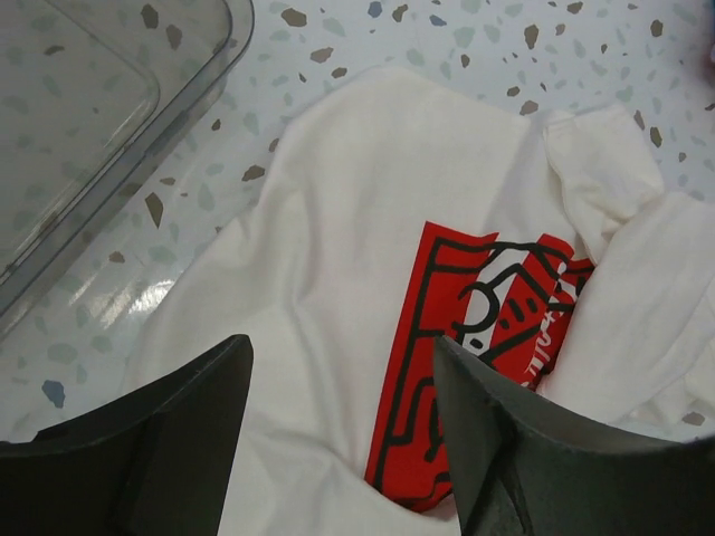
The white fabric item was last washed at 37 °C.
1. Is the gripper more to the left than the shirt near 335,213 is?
No.
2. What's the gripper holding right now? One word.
Nothing
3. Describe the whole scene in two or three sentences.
A crumpled white cloth garment with a red and black printed graphic lies on a pale, speckled terrazzo-style surface. Part of a clear plastic container shows at the upper left. Two dark gripper fingers reach in from the bottom edge, over the fabric.
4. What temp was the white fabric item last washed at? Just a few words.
37 °C
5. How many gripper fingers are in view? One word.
Two
